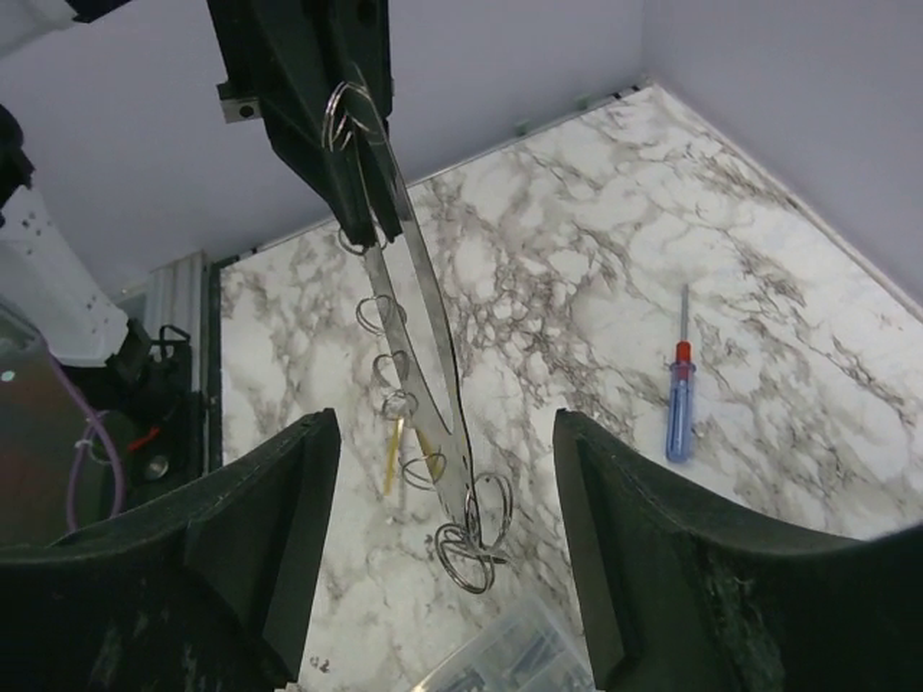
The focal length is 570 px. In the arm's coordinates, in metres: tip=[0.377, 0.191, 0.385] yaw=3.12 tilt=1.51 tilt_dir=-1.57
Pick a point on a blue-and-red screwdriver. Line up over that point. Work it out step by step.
Blue-and-red screwdriver: at (681, 371)
Spot straight below the gripper: (575, 649)
Offset right in the picture ≈ 0.127 m
Offset up in the picture ≈ 0.226 m
Picture right, in the arm's axes = (cos(yaw), sin(yaw)) = (cos(3.12), sin(3.12)) = (-1.000, 0.022)
Picture up, in the arm's axes = (-sin(yaw), cos(yaw)) = (-0.022, -1.000)
Move = offset right × picture right + offset up × picture up = 0.127 × (-1.000, 0.022) + 0.226 × (-0.022, -1.000) = (-0.132, -0.223) m
New position = tip + move = (0.377, 0.191) + (-0.132, -0.223) = (0.245, -0.032) m
Distance to move = √((-0.132)² + (-0.223)²) = 0.259 m
Lined up already (within 0.02 m)? 0.259 ≥ 0.02, so no
